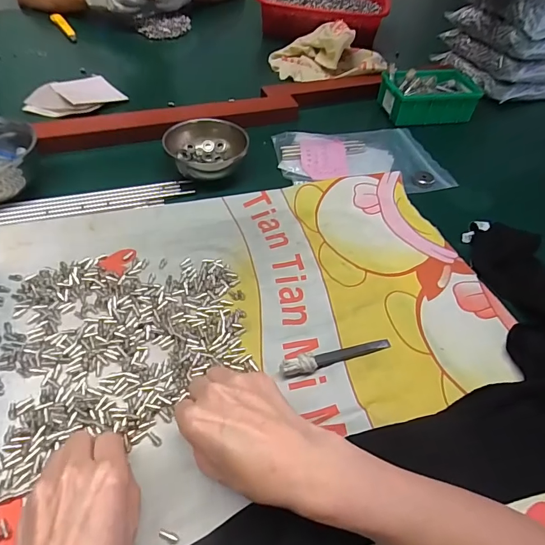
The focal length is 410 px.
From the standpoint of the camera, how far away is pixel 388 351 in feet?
1.249

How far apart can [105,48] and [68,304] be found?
0.650 metres

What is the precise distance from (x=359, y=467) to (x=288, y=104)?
1.805ft

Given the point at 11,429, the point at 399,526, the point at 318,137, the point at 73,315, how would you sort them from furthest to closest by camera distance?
the point at 318,137
the point at 73,315
the point at 11,429
the point at 399,526

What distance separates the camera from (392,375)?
36.5cm

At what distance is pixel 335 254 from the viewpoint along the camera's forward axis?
46.1 cm

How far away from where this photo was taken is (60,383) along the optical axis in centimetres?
34.2

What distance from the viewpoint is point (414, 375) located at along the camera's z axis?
0.363 m

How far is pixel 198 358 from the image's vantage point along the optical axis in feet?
1.182

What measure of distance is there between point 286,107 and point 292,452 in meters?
0.537

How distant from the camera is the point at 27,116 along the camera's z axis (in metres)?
0.628

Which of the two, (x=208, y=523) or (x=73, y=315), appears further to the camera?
(x=73, y=315)

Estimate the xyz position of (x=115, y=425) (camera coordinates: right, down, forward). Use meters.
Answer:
(-0.122, 0.120, 0.319)

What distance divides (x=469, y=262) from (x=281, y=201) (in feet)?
0.758

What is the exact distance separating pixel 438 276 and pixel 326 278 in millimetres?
124

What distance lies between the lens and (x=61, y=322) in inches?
15.09

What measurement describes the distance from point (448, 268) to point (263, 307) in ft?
0.701

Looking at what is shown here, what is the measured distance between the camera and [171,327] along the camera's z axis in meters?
0.382

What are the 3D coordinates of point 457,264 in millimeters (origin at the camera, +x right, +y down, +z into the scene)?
(207, -9, 457)

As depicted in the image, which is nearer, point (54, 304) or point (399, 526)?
point (399, 526)

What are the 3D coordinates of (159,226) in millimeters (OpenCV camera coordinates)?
(-132, -54, 475)

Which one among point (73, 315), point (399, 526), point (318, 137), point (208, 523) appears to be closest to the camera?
point (399, 526)

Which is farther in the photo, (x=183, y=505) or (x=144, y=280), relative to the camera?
(x=144, y=280)
